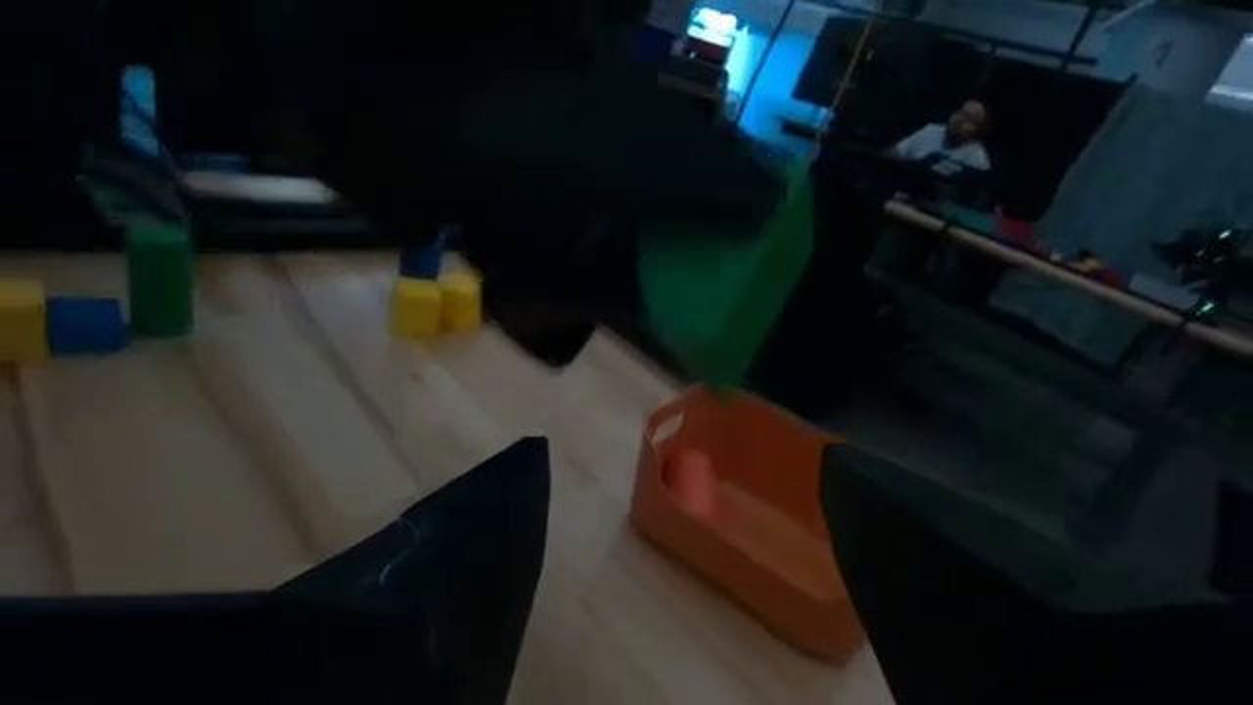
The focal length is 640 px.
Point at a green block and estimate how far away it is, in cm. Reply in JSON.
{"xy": [159, 243], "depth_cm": 35.0}
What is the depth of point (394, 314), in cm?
45.8
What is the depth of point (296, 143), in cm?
11.1
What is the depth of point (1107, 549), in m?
2.375
